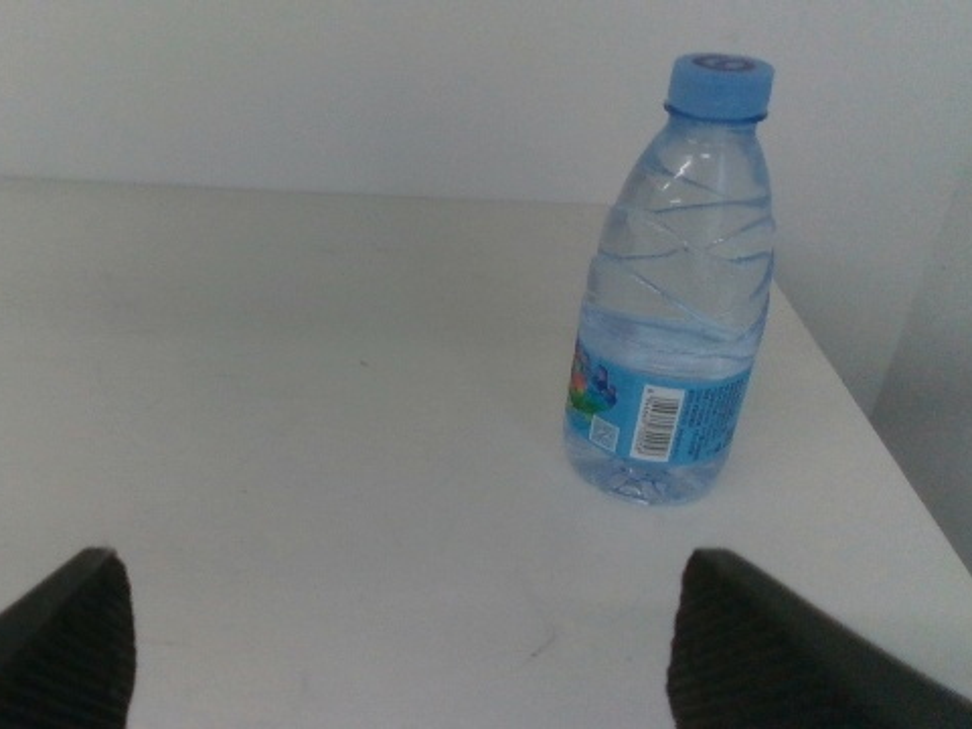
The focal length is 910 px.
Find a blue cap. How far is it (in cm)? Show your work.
Location: (717, 92)
Opposite edges: (672, 80), (770, 94)
Apparent size = √((770 − 672)² + (94 − 80)²) = 99 px
Physical size ≈ 3.0 cm
Depth = focal length × physical size / apparent size = 910 × 3.0 / 99 = 27.6 cm
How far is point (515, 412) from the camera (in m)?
0.418
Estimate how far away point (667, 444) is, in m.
0.341
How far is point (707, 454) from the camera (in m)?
0.348
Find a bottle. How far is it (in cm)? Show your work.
Location: (681, 266)
Opposite edges: (635, 501), (725, 54)
Apparent size = √((725 − 635)² + (501 − 54)²) = 456 px
Physical size ≈ 16.6 cm
Depth = focal length × physical size / apparent size = 910 × 16.6 / 456 = 33.1 cm
